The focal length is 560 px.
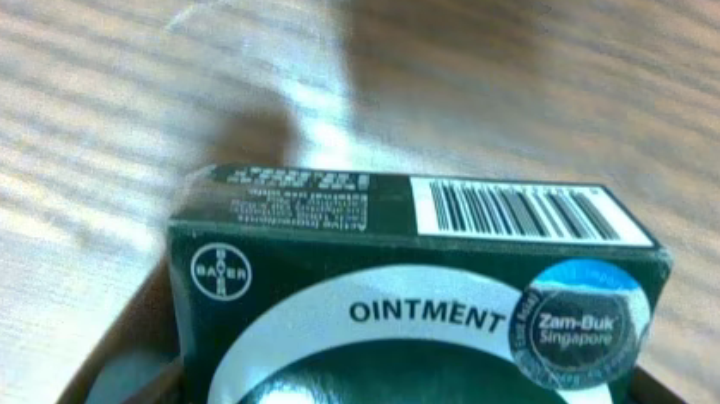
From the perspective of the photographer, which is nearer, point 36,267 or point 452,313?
point 452,313

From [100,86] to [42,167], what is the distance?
0.036 metres

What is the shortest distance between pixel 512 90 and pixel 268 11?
0.070 metres

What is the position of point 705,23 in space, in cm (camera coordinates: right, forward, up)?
(9.0, 13.8, 4.6)

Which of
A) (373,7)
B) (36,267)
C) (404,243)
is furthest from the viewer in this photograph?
(36,267)

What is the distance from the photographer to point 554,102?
15.2 centimetres

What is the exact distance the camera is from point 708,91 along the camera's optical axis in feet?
0.480

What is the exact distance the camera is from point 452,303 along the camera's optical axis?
66 millimetres

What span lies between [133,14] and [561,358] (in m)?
0.140

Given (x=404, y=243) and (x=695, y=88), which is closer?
(x=404, y=243)

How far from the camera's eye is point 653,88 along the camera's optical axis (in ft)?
0.483

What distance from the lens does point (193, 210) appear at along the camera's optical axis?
69 millimetres

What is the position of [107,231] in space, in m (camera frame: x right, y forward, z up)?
(-0.082, 0.185, -0.009)

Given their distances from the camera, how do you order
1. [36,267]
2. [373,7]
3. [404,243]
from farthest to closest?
[36,267] → [373,7] → [404,243]

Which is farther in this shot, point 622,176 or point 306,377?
point 622,176

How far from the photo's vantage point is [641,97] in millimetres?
149

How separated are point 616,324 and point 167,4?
0.136m

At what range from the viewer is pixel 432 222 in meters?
0.069

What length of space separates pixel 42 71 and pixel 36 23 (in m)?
0.014

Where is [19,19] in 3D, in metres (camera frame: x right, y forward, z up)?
(-0.094, 0.156, 0.051)

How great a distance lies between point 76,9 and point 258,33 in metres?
0.051

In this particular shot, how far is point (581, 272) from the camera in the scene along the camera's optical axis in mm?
64

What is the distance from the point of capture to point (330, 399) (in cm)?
7.1
